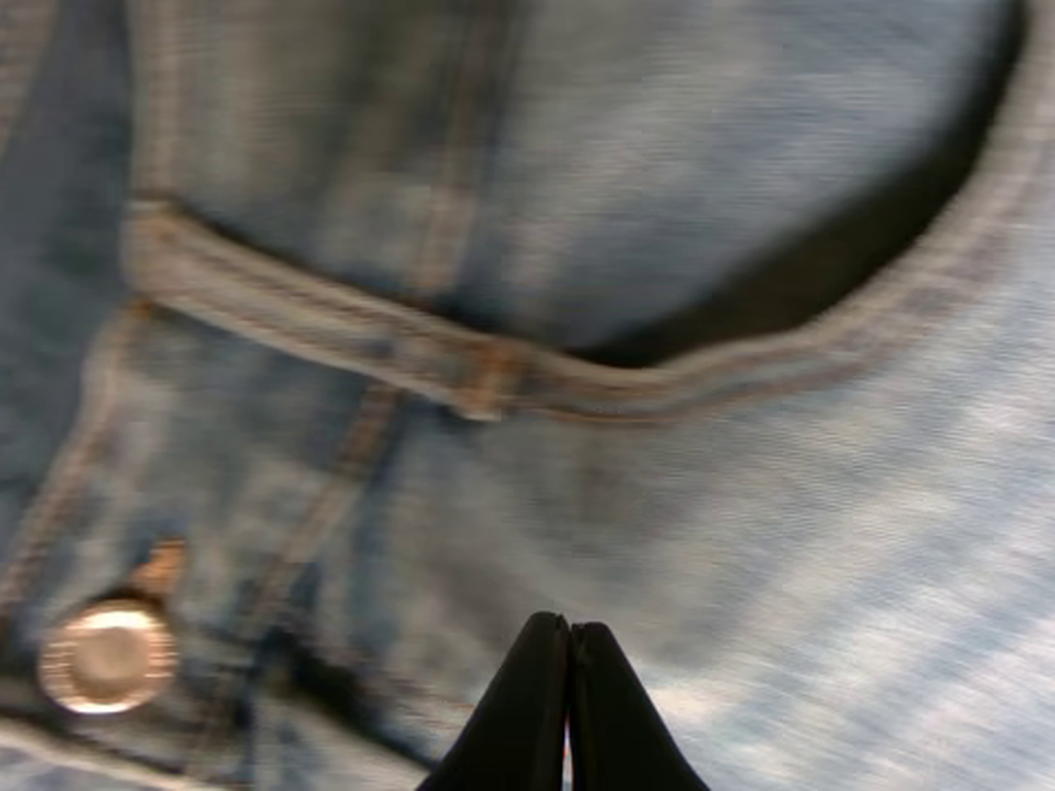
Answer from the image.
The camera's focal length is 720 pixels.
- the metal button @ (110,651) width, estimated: 0.020 m
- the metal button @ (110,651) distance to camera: 0.110 m
